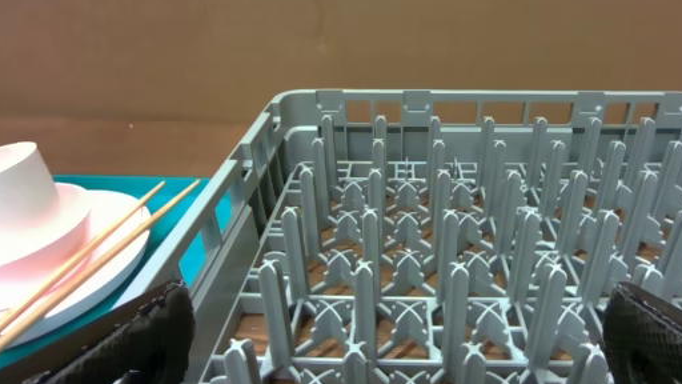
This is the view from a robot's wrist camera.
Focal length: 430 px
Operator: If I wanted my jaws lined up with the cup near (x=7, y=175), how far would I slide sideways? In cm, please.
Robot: Left: 26 cm.
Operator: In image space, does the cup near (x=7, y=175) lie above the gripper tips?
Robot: Yes.
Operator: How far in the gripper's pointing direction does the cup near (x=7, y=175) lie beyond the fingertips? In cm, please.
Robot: 18 cm.
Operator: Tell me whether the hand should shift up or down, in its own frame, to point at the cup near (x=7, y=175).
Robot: Down.
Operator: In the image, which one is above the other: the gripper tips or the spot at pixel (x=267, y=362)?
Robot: The gripper tips.
